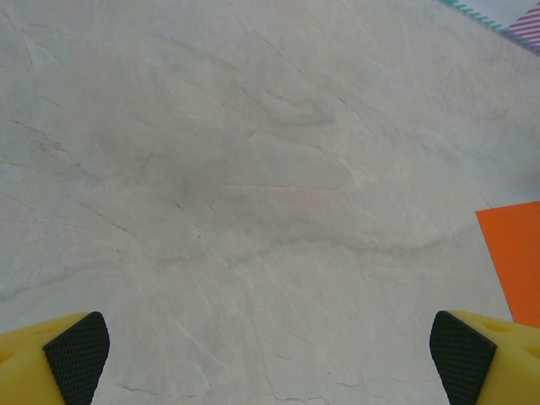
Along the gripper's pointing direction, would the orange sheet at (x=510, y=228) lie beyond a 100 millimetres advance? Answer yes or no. Yes.
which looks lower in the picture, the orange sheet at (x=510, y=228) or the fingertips In the picture, the fingertips appear lower than the orange sheet at (x=510, y=228).
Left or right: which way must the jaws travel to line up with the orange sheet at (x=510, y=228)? Right, no doubt.
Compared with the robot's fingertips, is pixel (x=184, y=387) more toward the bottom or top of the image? Pixel (x=184, y=387) is nearer the bottom of the image than the robot's fingertips.
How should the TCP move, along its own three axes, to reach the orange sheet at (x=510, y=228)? Move the gripper 256 millimetres to the right, 101 millimetres down and 227 millimetres forward.
